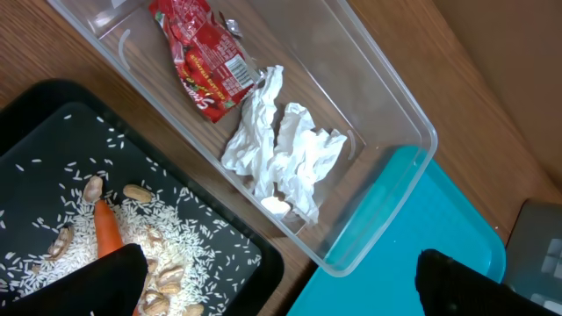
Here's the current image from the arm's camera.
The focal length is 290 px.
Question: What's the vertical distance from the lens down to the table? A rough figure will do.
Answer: It's 307 millimetres up.

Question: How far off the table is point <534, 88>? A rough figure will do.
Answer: Its height is 55 millimetres.

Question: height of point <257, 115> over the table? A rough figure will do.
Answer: It's 21 millimetres up.

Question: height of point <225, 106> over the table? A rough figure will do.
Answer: It's 38 millimetres up.

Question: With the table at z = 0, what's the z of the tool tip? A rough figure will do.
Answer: The tips are 218 millimetres up.

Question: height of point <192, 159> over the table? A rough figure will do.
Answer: It's 0 millimetres up.

